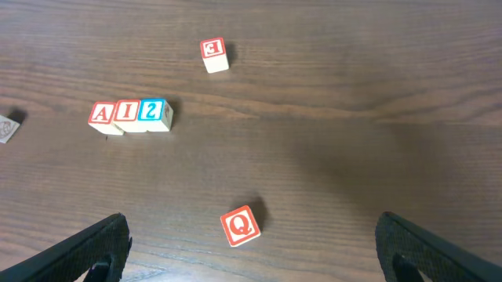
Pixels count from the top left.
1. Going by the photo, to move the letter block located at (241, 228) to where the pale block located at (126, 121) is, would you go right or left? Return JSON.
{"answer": "left"}
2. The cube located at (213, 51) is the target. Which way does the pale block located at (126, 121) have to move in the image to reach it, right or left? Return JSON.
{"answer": "right"}
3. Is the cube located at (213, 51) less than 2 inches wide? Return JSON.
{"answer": true}
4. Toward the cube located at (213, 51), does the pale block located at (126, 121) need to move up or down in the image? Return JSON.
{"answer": "up"}
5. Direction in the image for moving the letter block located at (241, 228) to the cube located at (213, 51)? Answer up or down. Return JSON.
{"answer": "up"}
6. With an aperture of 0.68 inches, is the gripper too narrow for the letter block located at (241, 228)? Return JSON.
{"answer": true}
